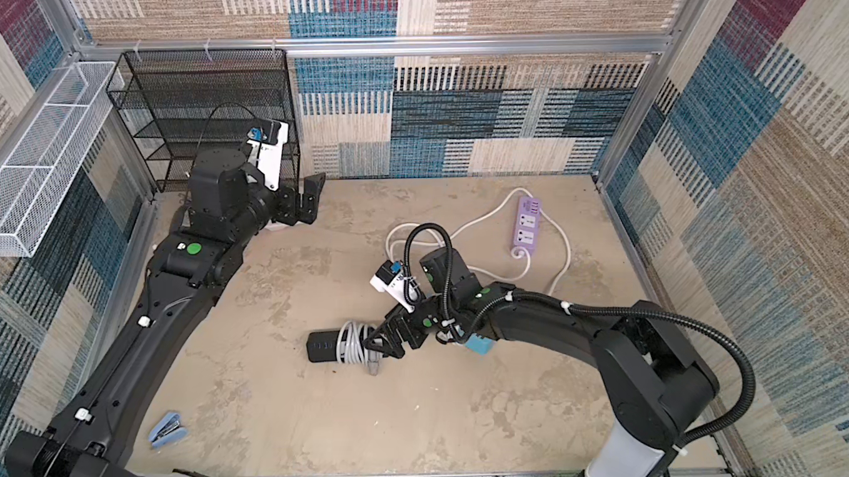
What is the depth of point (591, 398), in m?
0.880
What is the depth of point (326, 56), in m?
0.999
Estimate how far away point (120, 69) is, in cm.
93.0
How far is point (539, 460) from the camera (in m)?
0.813
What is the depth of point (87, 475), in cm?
38.3
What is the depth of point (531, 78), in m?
1.054
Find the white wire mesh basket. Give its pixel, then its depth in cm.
(15, 213), 72.0 cm
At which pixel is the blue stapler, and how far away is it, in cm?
(170, 430), 82.3 cm
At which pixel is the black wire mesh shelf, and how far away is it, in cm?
(180, 108), 110.2 cm
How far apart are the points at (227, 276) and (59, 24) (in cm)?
69.7
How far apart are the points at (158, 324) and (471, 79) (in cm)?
85.4
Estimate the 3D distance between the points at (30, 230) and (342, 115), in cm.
67.0
